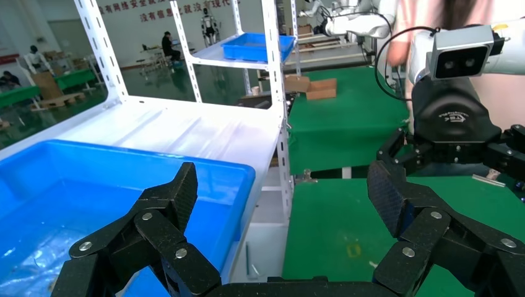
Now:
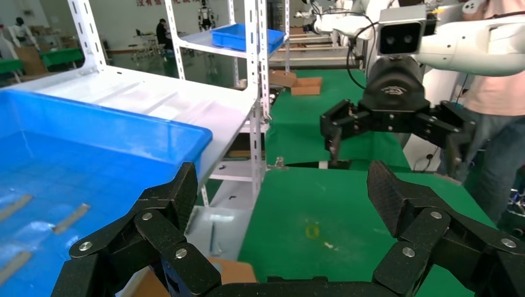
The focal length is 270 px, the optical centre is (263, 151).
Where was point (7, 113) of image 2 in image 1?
[45, 164]
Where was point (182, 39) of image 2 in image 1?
[195, 56]
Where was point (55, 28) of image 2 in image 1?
[66, 52]
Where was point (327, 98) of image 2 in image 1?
[344, 99]
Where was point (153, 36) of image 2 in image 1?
[159, 49]
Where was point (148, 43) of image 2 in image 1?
[155, 57]
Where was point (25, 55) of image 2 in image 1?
[41, 81]
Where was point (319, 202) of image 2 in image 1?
[355, 216]
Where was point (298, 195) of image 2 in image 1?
[331, 210]
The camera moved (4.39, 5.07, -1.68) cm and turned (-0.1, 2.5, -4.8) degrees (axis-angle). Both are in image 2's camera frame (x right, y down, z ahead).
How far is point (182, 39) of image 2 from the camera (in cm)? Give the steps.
In image 1: (195, 56)
Lens distortion: small
Corrected for the turn = (195, 56) rotated by (0.1, -2.5, 4.8) degrees = (191, 48)
Shift in x = 191 - 182 = 9 px, too small to triangulate
Estimated depth ≈ 135.0 cm
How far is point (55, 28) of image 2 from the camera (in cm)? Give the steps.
In image 1: (66, 52)
Lens distortion: small
Corrected for the turn = (66, 52) rotated by (0.1, -2.5, 4.8) degrees = (57, 31)
Shift in y = 31 - 28 = 3 px, too small to triangulate
Estimated depth ≈ 509.2 cm
